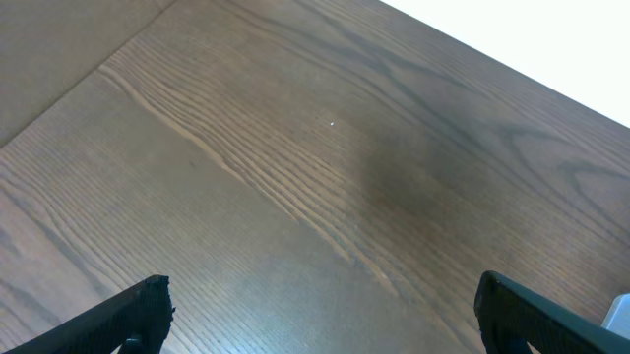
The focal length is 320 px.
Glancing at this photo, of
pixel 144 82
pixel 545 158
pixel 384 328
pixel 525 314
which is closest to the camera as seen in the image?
pixel 525 314

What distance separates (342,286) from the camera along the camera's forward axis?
0.35 m

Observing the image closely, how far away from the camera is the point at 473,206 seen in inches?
14.90

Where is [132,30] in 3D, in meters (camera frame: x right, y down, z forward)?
(-0.285, -0.226, 0.487)

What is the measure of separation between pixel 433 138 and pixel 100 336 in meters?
0.40

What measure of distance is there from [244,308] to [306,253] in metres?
0.09

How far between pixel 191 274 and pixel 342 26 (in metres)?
0.40

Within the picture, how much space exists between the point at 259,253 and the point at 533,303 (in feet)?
1.05

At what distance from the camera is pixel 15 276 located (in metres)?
0.36

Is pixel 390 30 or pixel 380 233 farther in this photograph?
pixel 390 30

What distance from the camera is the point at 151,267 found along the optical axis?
0.36 m

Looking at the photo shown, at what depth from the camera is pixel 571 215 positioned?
37.2 centimetres

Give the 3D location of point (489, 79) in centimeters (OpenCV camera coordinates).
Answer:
(23.8, -13.7, 44.0)

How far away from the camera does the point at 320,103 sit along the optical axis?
1.419ft

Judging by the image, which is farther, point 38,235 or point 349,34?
point 349,34

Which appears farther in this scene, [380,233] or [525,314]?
[380,233]

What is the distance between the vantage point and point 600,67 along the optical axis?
1.210 ft

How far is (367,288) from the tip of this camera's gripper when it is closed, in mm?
274

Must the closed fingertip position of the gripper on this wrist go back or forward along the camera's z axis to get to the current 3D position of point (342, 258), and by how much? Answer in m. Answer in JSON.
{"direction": "forward", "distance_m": 0.265}

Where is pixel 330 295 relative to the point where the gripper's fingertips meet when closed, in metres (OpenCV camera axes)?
(0.015, 0.094, 0.251)

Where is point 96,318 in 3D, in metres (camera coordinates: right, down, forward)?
(-0.048, 0.030, 0.068)

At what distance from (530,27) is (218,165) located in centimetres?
41.7

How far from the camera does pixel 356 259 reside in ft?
1.18

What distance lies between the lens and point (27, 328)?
0.34m

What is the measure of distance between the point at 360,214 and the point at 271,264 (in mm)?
117

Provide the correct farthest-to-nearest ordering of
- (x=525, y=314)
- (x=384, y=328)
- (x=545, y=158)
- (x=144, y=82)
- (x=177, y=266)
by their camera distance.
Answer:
(x=144, y=82) → (x=545, y=158) → (x=177, y=266) → (x=384, y=328) → (x=525, y=314)

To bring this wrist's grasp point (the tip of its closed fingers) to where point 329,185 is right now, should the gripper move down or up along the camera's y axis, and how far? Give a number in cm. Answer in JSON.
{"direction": "up", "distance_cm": 2.4}
